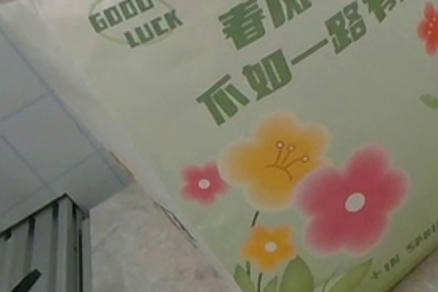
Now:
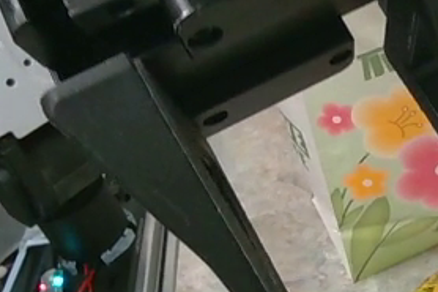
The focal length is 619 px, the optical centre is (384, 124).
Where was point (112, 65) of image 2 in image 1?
moved
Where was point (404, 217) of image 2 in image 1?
[331, 274]
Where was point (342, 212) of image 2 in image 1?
[255, 291]
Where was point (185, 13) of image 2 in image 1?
moved
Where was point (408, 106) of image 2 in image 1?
[283, 140]
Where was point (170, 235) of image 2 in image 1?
out of view
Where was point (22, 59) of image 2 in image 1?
out of view
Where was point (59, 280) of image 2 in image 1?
out of view
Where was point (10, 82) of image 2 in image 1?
out of view
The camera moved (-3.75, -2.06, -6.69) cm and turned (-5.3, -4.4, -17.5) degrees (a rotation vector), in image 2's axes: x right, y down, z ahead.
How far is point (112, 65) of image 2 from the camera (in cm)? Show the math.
Same point in image 1: it moved, so can't triangulate
Estimated depth ≈ 12.0 cm
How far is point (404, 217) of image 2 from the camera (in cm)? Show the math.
Same point in image 1: (331, 274)
Lens distortion: small
With the camera's turn undone = (331, 274) rotated by (5.3, 4.4, 17.5) degrees = (345, 200)
Parallax in x = 345 - 404 = -59 px
Pixels from centre = 345 - 384 = -39 px
Depth = (focal length × move right - pixels from centre × move ahead) / parallax = (619 × (-3.75) - (-39) × (-6.69)) / (-59) = (-2321.25 - 260.91) / (-59) = -2582.16 / (-59) = 43.8 cm
